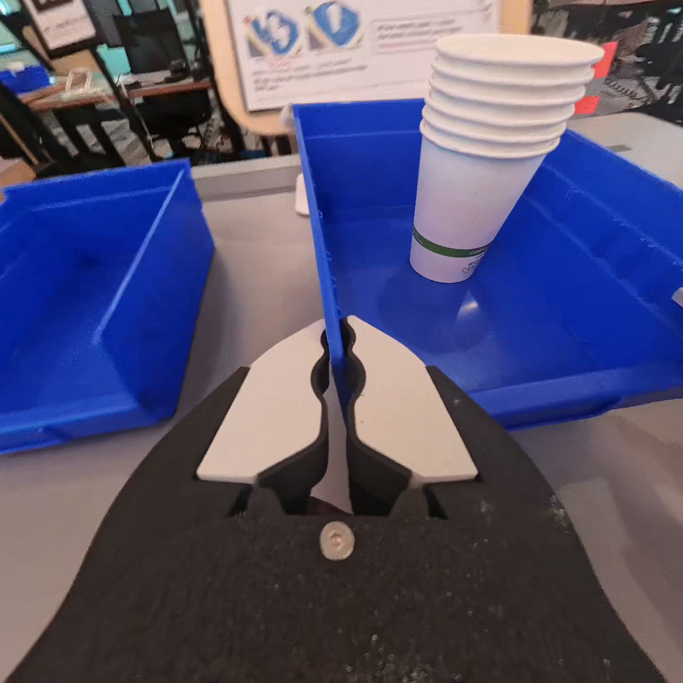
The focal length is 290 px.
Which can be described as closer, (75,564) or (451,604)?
(451,604)

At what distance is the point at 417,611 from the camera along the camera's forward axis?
1.63 inches

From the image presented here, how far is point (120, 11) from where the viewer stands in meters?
2.170

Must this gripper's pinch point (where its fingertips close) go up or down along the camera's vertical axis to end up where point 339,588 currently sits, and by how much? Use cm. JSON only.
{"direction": "down", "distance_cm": 4.7}

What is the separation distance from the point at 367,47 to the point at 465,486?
16.54 inches

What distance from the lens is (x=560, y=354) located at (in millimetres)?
216

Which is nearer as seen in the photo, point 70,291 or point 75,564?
point 75,564

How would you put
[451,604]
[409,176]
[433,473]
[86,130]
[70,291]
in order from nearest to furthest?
[451,604]
[433,473]
[409,176]
[70,291]
[86,130]

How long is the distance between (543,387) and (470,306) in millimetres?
117

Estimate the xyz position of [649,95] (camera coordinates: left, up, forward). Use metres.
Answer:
(-2.639, 2.108, 2.459)

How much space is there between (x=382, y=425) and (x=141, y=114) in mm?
2820

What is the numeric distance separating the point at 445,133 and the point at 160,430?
0.954 ft

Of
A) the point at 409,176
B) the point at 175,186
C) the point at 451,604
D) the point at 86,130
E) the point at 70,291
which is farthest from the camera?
the point at 86,130

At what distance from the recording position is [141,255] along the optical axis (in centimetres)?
20.4

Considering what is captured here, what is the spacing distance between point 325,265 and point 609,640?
130mm

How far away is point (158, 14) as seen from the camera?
2062mm

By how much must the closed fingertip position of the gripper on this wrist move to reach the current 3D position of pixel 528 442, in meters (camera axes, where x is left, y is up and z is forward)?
(-0.131, -0.079, 0.055)

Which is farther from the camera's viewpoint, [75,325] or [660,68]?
[660,68]

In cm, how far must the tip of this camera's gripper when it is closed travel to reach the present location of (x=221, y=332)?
19.1

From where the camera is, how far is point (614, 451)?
7.47 inches

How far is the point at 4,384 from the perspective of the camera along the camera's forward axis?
26.9 centimetres

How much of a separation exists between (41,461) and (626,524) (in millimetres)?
397

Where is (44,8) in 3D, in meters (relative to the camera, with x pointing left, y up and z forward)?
(0.835, 0.939, 0.807)

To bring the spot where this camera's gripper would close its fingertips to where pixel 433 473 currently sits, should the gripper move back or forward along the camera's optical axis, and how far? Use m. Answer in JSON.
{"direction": "back", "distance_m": 0.080}

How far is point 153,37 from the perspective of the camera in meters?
2.127

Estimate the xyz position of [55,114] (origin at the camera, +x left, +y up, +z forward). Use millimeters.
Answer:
(1995, 1585, 2000)

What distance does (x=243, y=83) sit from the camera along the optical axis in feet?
1.019
